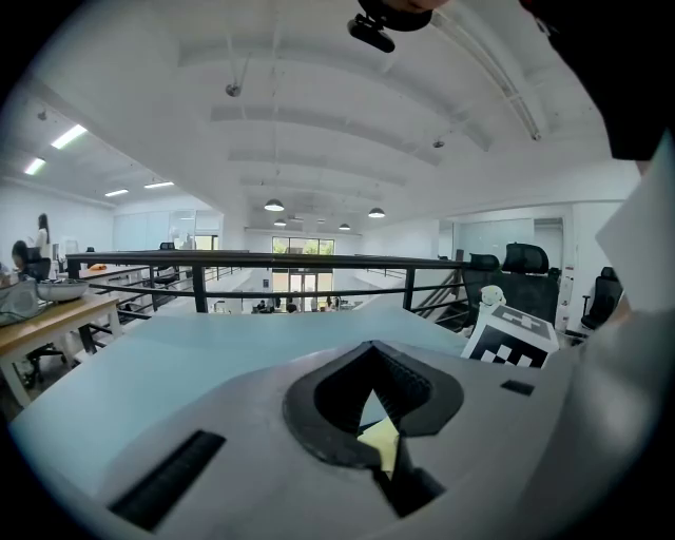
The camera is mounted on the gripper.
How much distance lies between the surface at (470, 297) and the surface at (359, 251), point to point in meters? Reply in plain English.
The segment joining the surface at (470, 297) and the surface at (359, 251) has a length of 6.1 m.
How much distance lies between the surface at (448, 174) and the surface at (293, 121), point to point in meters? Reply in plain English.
The segment joining the surface at (448, 174) and the surface at (293, 121) has a length of 4.2 m.
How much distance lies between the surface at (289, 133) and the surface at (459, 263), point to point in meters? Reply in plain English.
The segment joining the surface at (289, 133) and the surface at (459, 263) has a length of 4.2 m.
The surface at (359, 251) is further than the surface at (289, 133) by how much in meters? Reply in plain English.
Compared with the surface at (289, 133), the surface at (359, 251) is farther from the lens by 4.1 m.
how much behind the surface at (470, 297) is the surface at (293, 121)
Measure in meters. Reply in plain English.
From the camera, the surface at (293, 121) is more distant than the surface at (470, 297) by 1.5 m.
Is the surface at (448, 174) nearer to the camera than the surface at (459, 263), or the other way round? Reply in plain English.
Comparing how far the surface at (459, 263) and the surface at (448, 174) are from the camera, the nearer is the surface at (459, 263).
